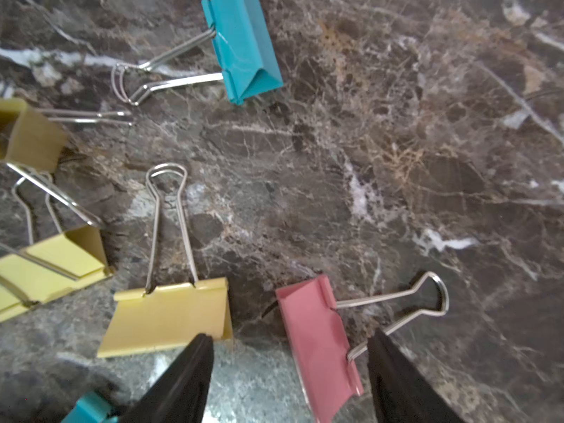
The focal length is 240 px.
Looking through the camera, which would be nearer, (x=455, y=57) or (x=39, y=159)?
(x=39, y=159)

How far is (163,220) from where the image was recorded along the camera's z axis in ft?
0.389

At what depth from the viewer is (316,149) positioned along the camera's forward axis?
121 millimetres

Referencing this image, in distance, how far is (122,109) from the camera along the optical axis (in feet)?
0.403

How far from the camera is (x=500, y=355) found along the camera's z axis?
0.373ft

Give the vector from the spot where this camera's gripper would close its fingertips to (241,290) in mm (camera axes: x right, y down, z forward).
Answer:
(-23, -15, 21)

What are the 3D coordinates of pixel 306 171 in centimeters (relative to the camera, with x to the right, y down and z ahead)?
(1.3, -1.9, 12.1)

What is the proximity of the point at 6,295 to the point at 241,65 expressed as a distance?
13.8cm

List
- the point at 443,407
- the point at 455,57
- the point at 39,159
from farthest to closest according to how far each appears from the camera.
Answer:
the point at 455,57, the point at 39,159, the point at 443,407

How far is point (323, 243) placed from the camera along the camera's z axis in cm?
11.8

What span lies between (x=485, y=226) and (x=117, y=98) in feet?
0.651

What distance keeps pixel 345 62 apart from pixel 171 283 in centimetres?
13.8

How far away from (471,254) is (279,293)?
0.324 feet

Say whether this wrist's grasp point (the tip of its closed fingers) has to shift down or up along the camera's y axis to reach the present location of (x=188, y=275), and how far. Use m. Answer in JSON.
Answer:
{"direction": "up", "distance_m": 0.022}

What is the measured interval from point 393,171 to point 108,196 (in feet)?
0.471

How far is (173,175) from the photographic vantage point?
12.0 cm

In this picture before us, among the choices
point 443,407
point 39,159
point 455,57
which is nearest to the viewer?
point 443,407

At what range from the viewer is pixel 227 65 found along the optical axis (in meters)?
0.117

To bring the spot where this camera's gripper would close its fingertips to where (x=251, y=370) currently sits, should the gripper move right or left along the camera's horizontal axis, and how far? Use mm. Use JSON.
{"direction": "left", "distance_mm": 18}

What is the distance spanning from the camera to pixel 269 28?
12.6 cm

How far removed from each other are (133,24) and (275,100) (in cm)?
8.4

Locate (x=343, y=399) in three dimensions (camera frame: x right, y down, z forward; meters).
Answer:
(0.027, 0.077, 0.102)

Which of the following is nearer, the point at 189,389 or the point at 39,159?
the point at 189,389

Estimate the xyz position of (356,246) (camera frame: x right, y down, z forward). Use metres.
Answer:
(0.038, 0.016, 0.118)

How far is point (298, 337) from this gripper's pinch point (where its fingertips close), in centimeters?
0.6

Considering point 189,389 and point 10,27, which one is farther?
point 10,27

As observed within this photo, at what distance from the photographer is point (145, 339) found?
0.327 ft
